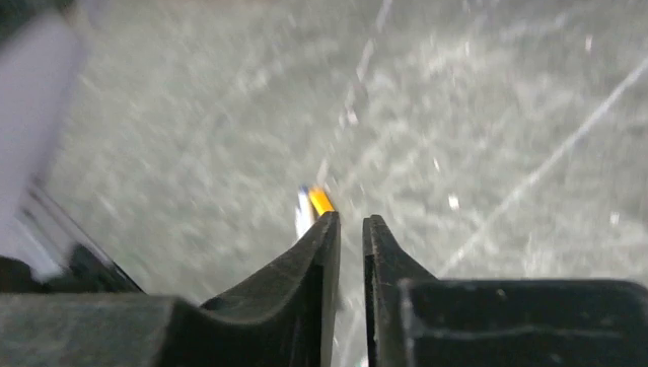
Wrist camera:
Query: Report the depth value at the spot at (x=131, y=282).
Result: 0.53 m
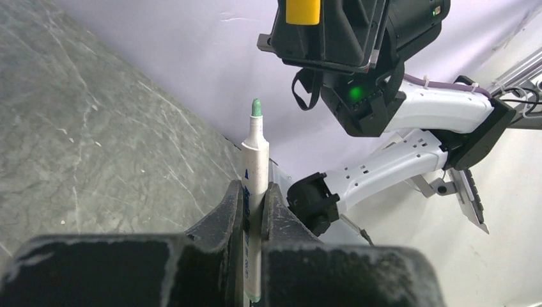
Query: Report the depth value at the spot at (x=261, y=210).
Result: 0.10 m
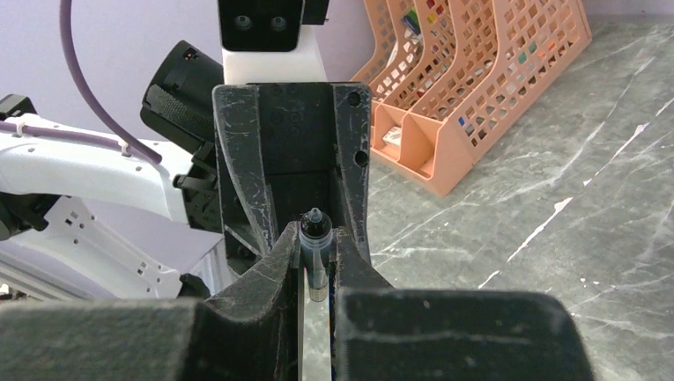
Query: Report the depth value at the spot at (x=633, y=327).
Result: 0.31 m
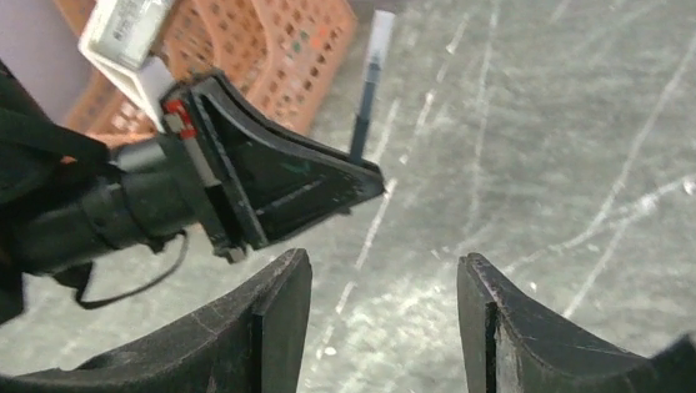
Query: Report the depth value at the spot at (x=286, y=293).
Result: 0.13 m
